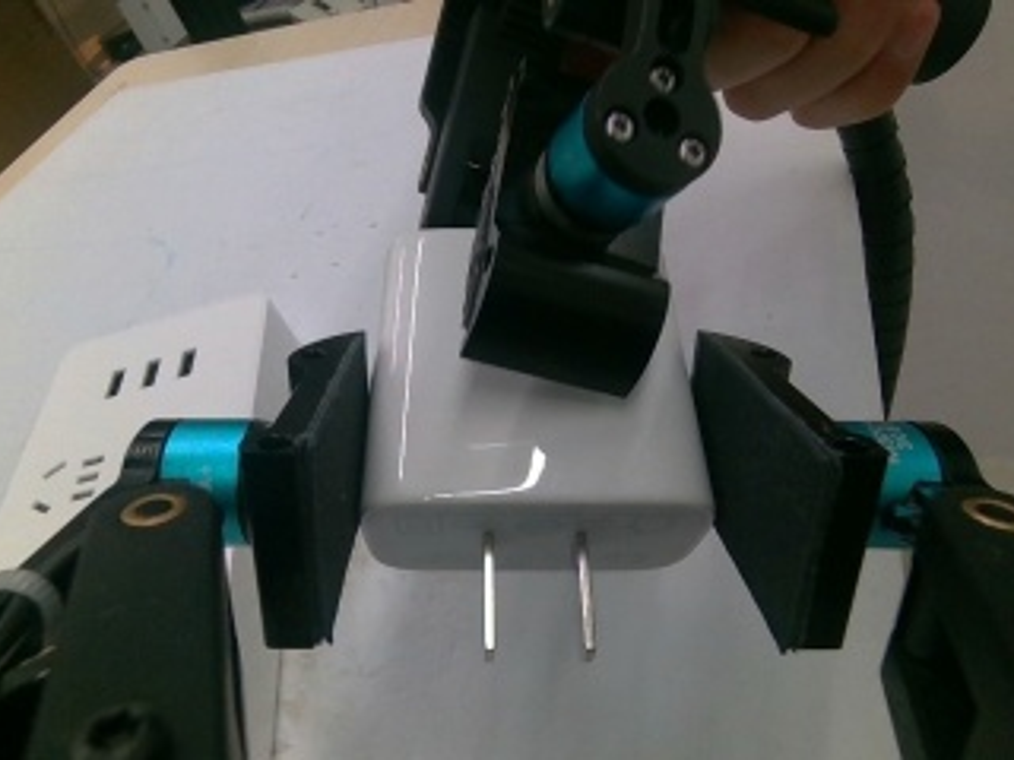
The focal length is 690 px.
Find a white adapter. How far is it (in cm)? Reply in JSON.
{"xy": [521, 463], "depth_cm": 8.2}
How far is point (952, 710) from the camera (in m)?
0.063
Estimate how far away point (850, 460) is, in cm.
6.5
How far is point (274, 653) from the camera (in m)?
0.185
